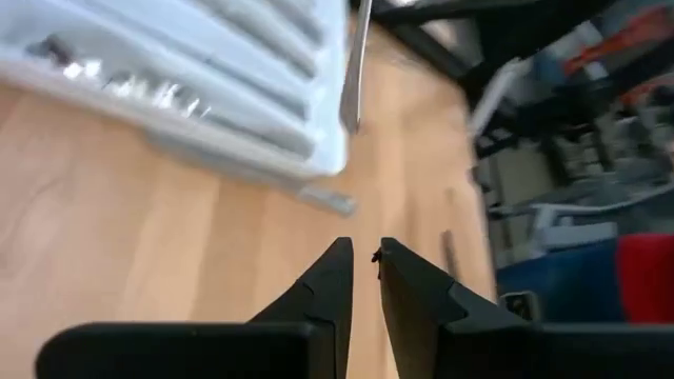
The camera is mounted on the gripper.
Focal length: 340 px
1. Which is nearest the camera out of pixel <28, 183> and pixel <384, 215>?
pixel <28, 183>
2. Please tell me the depth of pixel <38, 38> as seen from the camera. No need to be exact. Say it as you would aloud.
nine inches
3. How far is pixel <99, 217> from where the picture was taken? No need to be exact. Say it as you would aloud.
nine inches
4. Estimate the camera's range to pixel <407, 85>. No need to be exact. Say it as you would aloud.
twenty-one inches
5. Does pixel <296, 93> or pixel <22, 116> sit farther from the camera?
pixel <296, 93>
